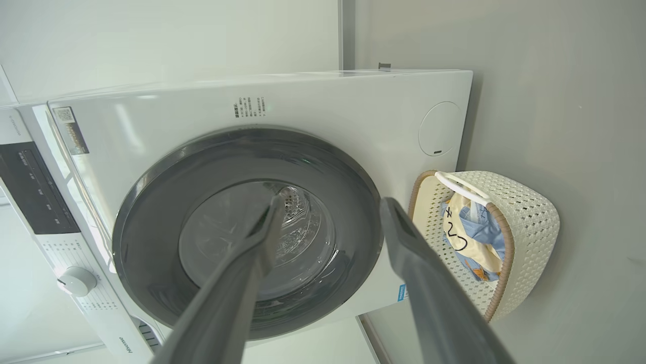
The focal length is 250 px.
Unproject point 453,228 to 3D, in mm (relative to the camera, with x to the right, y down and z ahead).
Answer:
(255, 96, 479)

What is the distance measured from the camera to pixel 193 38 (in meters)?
0.776

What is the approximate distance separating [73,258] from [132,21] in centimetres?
69.8

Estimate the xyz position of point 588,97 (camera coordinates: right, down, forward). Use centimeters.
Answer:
(35.6, -10.9, 31.5)

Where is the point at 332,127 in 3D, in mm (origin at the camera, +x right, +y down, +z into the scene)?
(17, -83, 404)

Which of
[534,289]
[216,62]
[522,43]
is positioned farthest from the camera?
[216,62]

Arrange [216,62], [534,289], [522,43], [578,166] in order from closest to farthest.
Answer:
1. [578,166]
2. [522,43]
3. [534,289]
4. [216,62]

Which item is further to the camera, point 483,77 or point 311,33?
point 311,33

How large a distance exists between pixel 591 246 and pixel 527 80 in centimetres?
26.6

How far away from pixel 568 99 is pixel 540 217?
0.172 meters

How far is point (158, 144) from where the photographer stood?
340mm

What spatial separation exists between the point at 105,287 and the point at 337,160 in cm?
43.8

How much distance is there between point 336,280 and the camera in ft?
1.693

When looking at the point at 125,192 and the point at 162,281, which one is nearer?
the point at 125,192

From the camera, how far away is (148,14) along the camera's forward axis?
713 millimetres

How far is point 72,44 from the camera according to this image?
67.4 cm

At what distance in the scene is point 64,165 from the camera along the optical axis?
313 millimetres

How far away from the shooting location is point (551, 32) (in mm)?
343

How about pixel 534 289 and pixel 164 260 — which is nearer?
pixel 164 260

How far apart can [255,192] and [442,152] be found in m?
0.371

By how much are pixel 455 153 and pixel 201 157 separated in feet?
1.546

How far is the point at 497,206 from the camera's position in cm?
33.3

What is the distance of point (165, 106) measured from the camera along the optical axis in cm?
32.7
